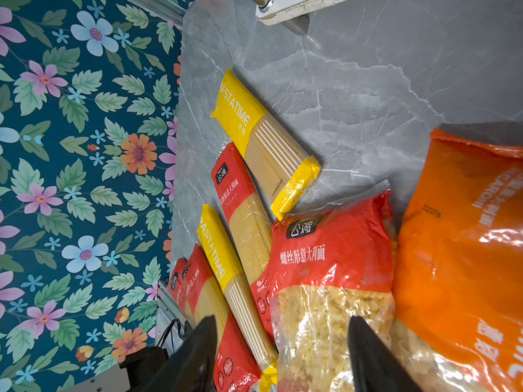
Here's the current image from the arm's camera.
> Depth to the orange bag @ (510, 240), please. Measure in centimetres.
approximately 12.9 centimetres
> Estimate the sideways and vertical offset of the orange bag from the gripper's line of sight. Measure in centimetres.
13.2 centimetres right and 1.0 centimetres up
